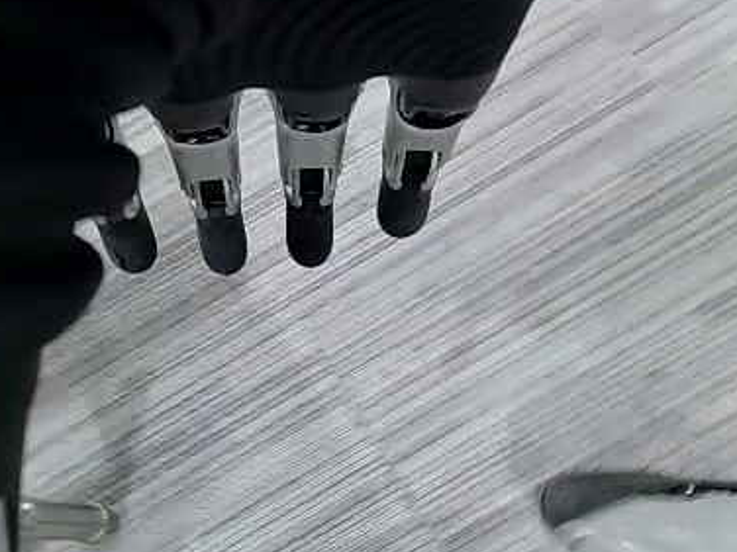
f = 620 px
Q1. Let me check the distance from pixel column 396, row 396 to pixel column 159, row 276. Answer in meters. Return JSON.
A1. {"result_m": 0.295}

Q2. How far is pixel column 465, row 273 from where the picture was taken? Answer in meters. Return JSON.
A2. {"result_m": 0.644}

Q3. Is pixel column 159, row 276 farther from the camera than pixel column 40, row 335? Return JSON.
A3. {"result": true}

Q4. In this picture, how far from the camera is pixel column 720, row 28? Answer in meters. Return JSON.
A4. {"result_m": 0.683}

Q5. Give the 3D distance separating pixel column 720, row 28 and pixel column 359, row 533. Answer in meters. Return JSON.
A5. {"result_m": 0.611}

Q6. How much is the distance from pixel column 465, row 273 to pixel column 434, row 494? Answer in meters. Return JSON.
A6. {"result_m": 0.219}

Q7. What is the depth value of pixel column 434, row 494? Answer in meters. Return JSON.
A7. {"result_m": 0.597}

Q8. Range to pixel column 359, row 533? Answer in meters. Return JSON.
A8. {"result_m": 0.595}

